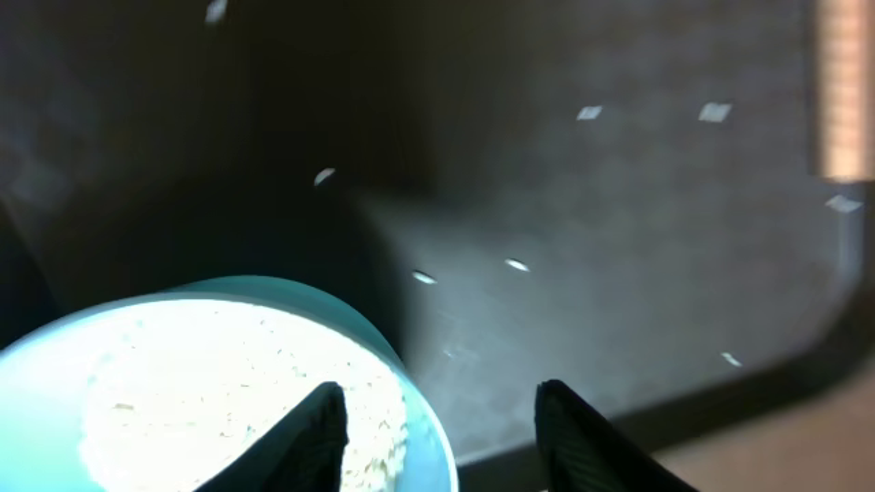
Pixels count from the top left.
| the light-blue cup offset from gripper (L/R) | 11 cm left |
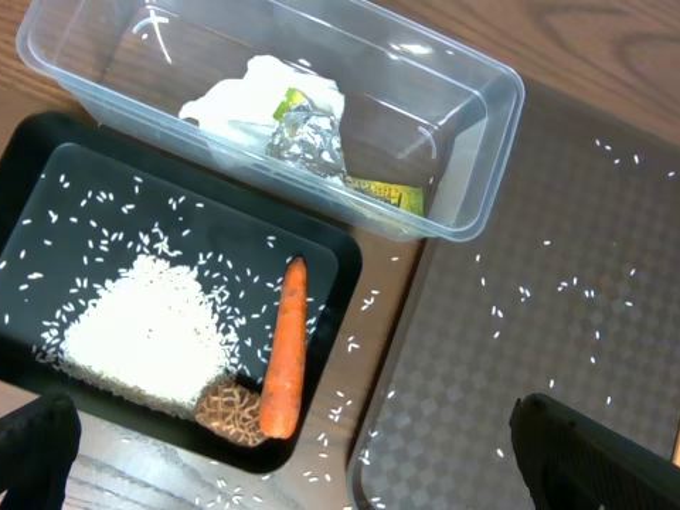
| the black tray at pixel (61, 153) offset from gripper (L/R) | 19 cm left |
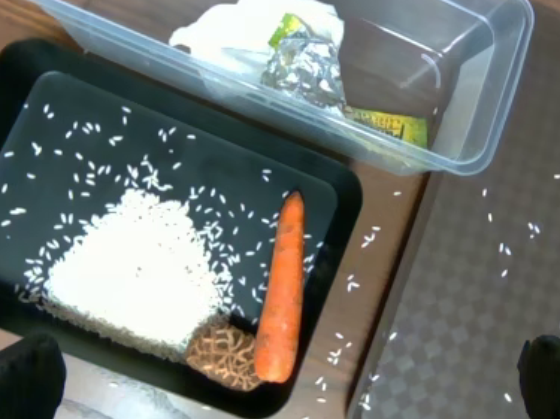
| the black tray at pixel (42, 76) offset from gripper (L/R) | 19 cm left |
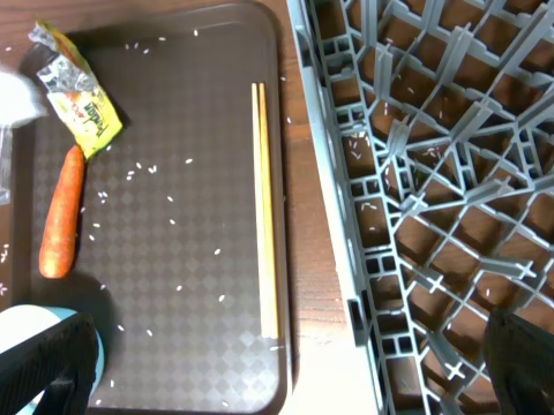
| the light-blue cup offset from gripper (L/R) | 25 cm left |
